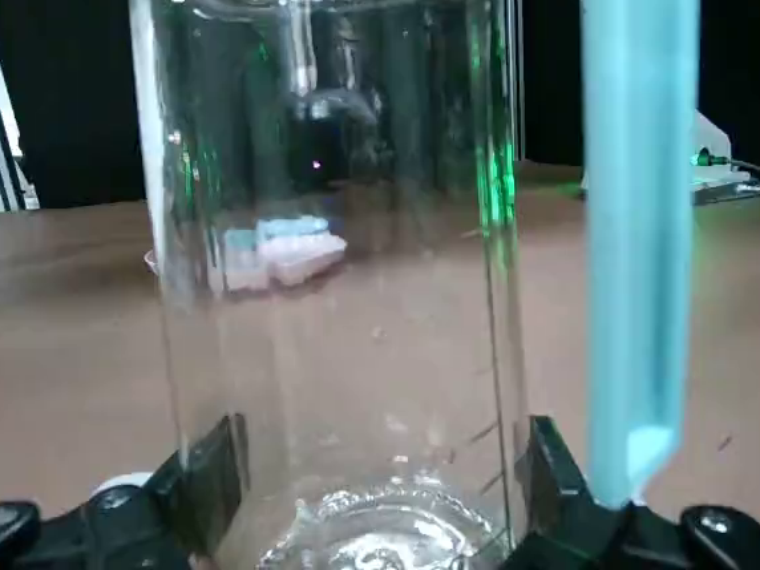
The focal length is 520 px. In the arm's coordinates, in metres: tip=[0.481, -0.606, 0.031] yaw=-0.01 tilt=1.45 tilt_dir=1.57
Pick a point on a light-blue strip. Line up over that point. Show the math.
Light-blue strip: pixel (634, 198)
Going straight down, the gripper lands at: (394, 518)
Error right in the image ≈ 0.054 m
Error up in the image ≈ -0.048 m, after correcting for the viewing angle (in raw pixels, the point is above the landing spot)
Image right, in the arm's axes = (cos(yaw), sin(yaw)) = (cos(-0.01), sin(-0.01)) = (1.000, -0.010)
Image up, in the arm's axes = (-sin(yaw), cos(yaw)) = (0.010, 1.000)
Move = error right × image right + error up × image up = 0.054 × (1.000, -0.010) + (-0.048) × (0.010, 1.000) = (0.054, -0.049) m
Goal = tip + move = (0.481, -0.606) + (0.054, -0.049) = (0.535, -0.655) m
Length of the move = √(0.054² + (-0.049)²) = 0.073 m
Already lined up (within 0.02 m)? 0.073 ≥ 0.02, so no
